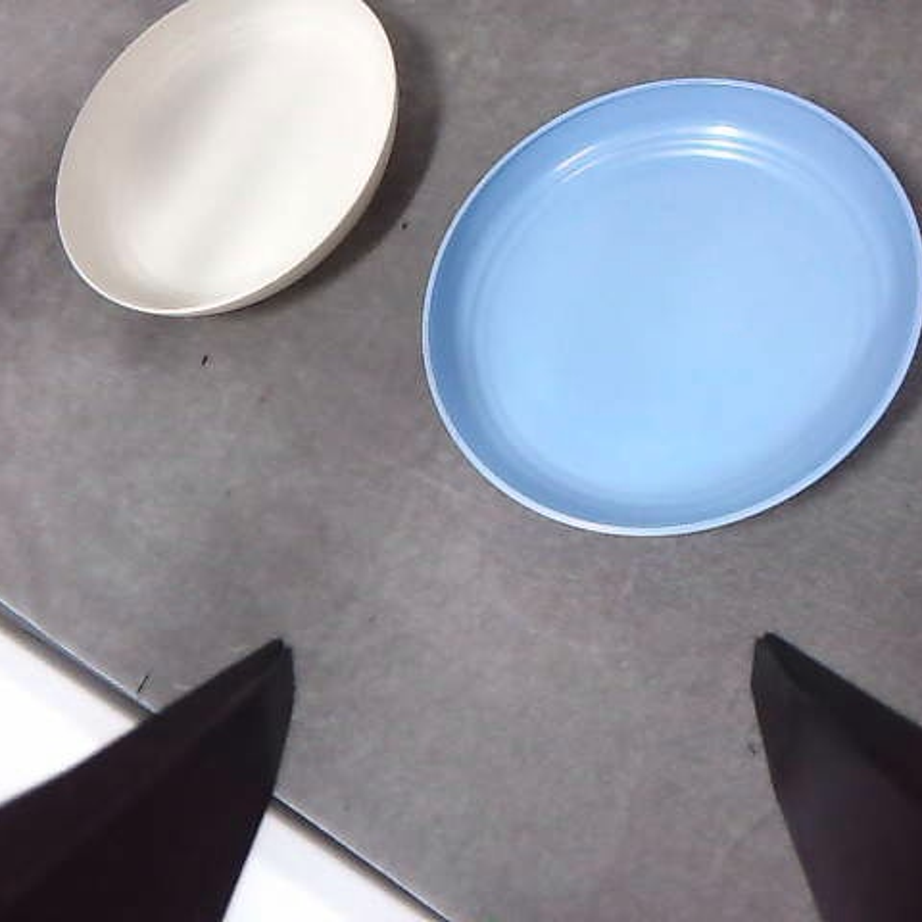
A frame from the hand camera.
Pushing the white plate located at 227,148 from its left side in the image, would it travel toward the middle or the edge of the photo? the middle
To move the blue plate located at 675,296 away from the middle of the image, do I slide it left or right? right
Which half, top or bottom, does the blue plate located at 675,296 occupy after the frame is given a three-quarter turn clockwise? top
